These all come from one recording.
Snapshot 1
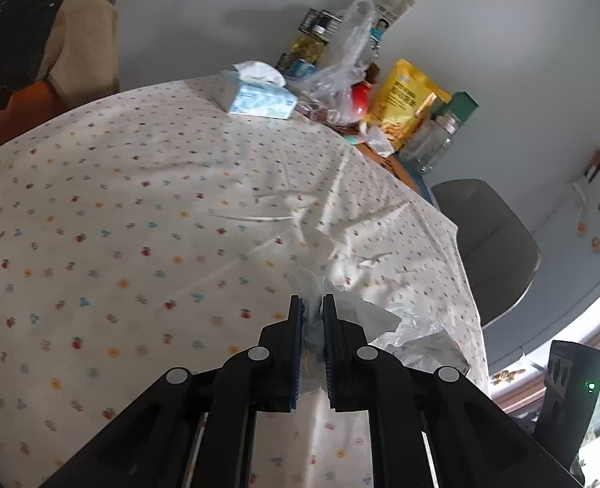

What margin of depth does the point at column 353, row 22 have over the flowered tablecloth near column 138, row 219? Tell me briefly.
Just about 293 millimetres.
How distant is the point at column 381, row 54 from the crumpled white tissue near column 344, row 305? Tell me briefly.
The distance is about 1006 millimetres.
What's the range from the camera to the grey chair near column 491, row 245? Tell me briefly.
The depth is 698 millimetres.
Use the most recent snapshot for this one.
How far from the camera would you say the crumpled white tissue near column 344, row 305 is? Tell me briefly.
137 millimetres from the camera.
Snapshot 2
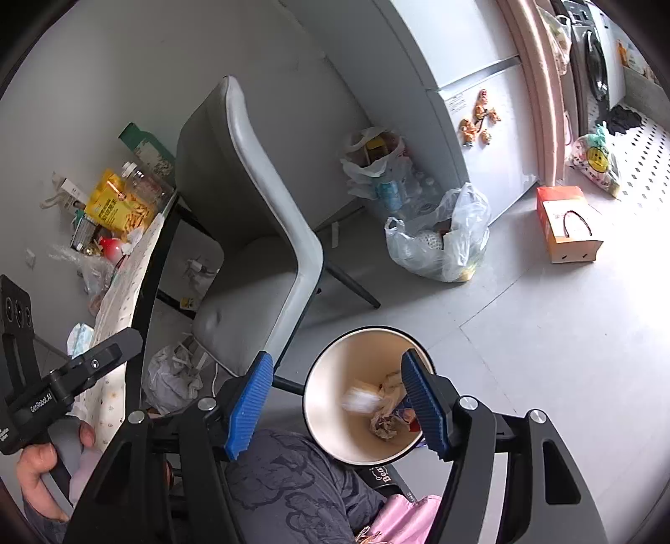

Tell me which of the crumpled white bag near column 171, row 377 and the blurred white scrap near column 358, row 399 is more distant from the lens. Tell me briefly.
the crumpled white bag
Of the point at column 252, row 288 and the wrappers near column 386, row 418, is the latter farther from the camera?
Nope
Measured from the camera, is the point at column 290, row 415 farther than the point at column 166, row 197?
Yep
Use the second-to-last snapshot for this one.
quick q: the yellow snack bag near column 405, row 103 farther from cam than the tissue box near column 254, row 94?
Yep
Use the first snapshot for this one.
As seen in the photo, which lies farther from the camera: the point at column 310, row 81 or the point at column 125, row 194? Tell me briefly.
Looks like the point at column 310, row 81.
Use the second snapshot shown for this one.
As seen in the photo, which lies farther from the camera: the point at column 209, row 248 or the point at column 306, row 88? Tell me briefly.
The point at column 209, row 248 is farther.
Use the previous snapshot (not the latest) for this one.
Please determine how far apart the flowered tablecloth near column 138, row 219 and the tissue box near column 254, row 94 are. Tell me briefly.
My estimate is 309 millimetres.
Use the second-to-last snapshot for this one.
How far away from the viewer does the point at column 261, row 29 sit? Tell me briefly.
Approximately 799 millimetres.
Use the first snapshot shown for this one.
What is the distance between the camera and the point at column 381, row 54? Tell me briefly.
Roughly 765 millimetres.
